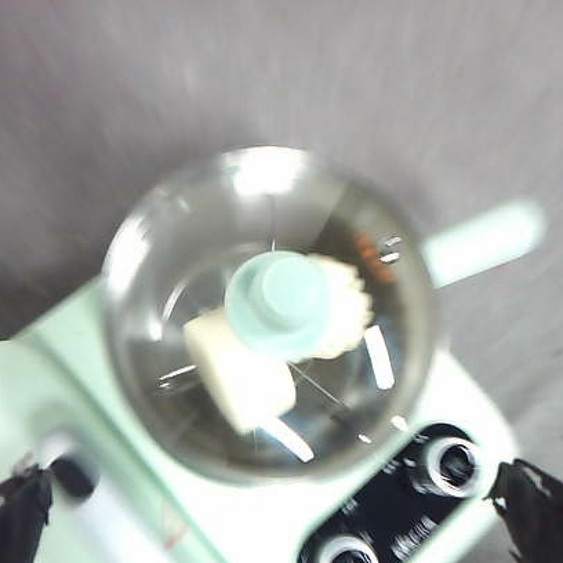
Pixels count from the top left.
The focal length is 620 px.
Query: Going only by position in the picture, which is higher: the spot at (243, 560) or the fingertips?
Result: The fingertips
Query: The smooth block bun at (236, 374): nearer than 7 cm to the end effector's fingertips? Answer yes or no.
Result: No
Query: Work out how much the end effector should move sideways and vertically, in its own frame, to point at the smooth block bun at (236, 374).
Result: Left 2.0 cm, down 4.9 cm
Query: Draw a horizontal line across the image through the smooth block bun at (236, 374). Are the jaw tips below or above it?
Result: Below
